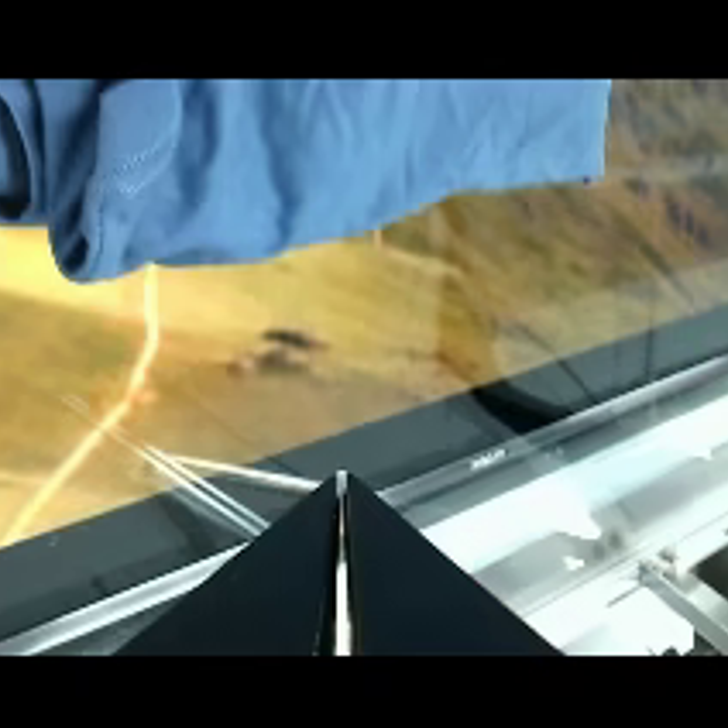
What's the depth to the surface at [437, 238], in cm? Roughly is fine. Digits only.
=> 47
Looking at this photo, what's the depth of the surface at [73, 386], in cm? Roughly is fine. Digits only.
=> 36
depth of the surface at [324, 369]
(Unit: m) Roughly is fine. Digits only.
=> 0.44
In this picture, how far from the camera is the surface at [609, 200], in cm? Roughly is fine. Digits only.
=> 54
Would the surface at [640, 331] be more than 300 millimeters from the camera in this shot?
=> Yes.
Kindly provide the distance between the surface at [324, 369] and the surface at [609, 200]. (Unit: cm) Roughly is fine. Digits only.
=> 24
